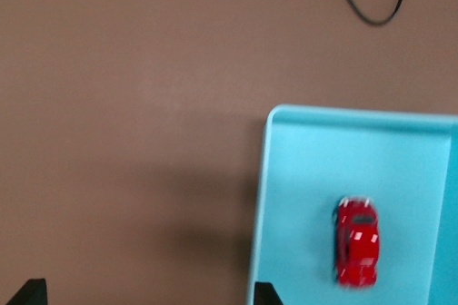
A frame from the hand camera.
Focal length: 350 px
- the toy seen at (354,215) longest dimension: 4.2 in
